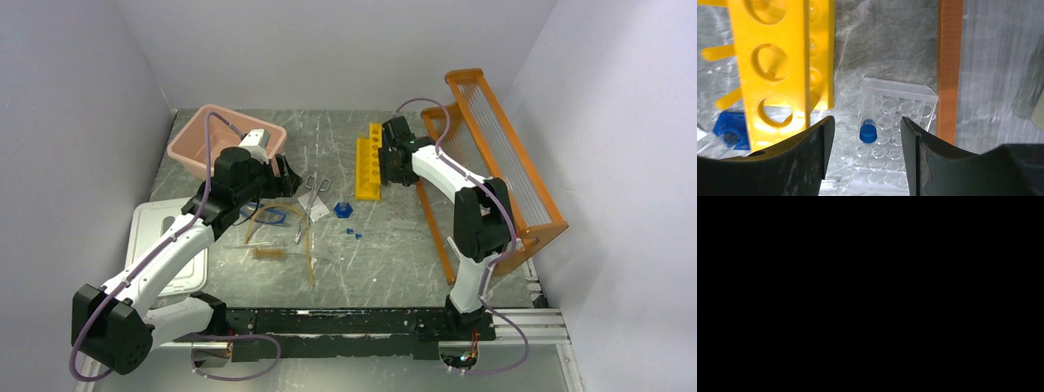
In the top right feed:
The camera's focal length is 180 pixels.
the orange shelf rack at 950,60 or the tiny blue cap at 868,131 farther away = The orange shelf rack
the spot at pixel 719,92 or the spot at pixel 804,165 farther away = The spot at pixel 719,92
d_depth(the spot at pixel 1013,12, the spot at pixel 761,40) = 78 millimetres
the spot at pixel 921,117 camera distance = 222 millimetres
